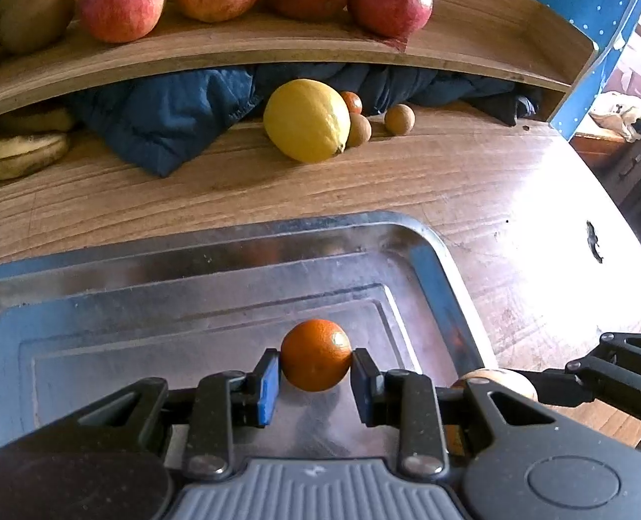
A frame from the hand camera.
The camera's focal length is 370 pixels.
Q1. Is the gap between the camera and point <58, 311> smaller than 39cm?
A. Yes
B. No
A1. A.

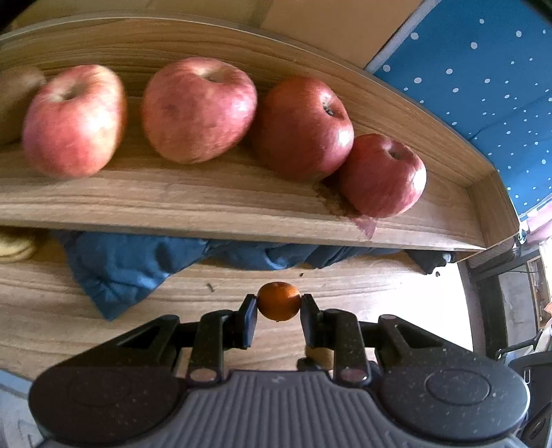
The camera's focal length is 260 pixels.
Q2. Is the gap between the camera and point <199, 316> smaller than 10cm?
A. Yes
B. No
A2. B.

